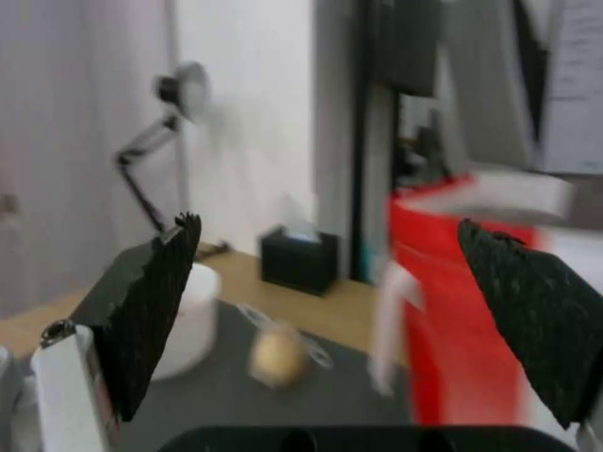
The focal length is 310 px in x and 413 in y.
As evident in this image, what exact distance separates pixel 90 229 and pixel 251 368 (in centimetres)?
96.3

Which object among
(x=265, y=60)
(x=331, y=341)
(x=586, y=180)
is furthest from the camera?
(x=586, y=180)

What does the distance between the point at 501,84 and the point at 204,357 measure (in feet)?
4.845

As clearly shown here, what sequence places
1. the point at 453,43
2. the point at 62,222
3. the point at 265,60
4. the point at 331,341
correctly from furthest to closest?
1. the point at 453,43
2. the point at 62,222
3. the point at 265,60
4. the point at 331,341

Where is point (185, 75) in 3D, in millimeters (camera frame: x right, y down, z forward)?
(-309, -298, 797)

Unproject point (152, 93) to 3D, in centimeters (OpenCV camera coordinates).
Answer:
(-53.3, -35.4, 107.0)

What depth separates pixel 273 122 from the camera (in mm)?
891

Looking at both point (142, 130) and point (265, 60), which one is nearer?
point (265, 60)

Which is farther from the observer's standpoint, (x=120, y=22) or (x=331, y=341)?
(x=120, y=22)

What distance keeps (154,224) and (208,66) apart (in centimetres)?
41.5

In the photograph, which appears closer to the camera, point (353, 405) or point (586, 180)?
point (353, 405)

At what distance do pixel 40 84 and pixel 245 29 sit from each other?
0.720 metres

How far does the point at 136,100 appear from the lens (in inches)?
43.77

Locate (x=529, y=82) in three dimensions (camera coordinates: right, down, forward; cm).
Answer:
(102.3, -48.7, 135.6)

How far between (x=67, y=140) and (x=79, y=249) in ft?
1.001

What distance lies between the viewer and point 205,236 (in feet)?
3.716

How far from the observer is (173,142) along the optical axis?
1.059m

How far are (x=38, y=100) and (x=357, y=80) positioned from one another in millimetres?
1040

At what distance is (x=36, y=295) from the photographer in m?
1.020

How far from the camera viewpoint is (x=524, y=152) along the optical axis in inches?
55.06

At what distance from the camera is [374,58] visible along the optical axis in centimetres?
85.2

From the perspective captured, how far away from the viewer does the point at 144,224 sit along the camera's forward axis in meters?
1.225

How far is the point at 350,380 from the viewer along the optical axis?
556 mm
